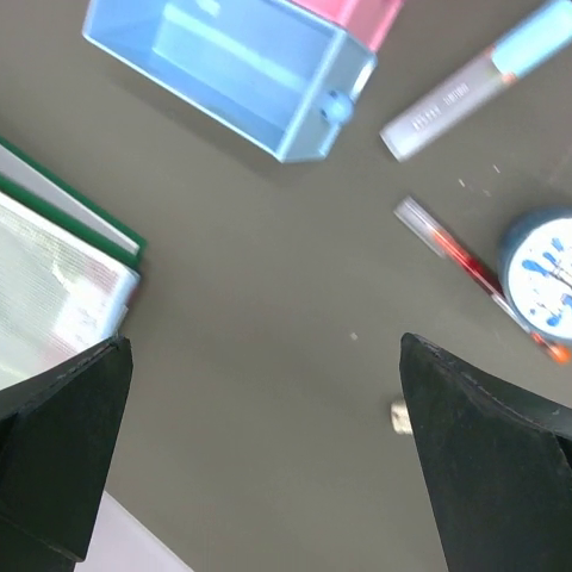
What's the remaining forward stroke to the blue bin at (275, 72), in mm? Reply in plain English. About 246 mm, forward only.
Does the direction the gripper faces take it within 40 mm of the blue bin at (275, 72)? True or false? true
